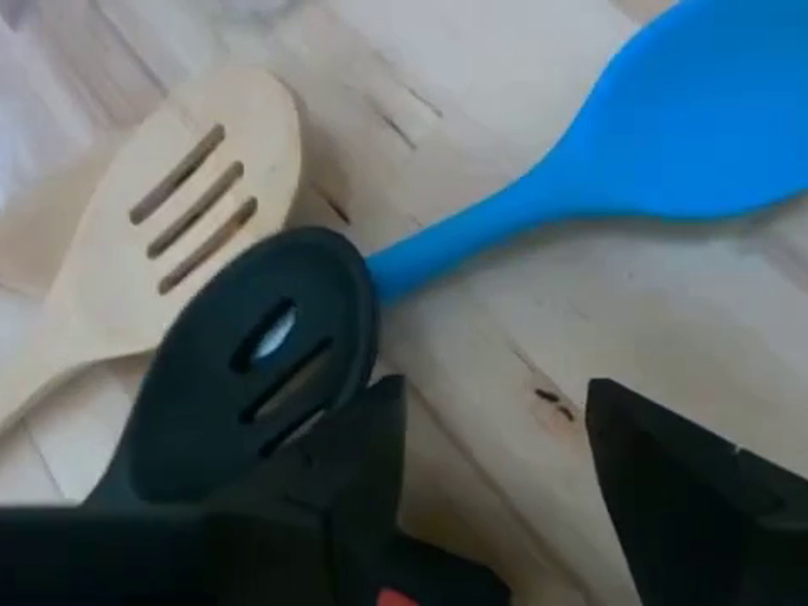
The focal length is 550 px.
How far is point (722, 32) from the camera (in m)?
0.102
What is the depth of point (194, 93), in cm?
14.7
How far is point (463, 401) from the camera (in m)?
0.133
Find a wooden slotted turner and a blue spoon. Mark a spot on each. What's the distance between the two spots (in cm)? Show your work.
Wooden slotted turner: pixel (197, 186), depth ~ 14.7 cm
Blue spoon: pixel (754, 90), depth ~ 10.0 cm
Difference in the image plane ~ 12.4 cm
Depth difference = 14.7 - 10.0 = 4.7 cm
Total distance = sqrt(difference in the image plane**2 + depth difference**2) = sqrt(12.4**2 + 4.7**2) = 13.3 cm
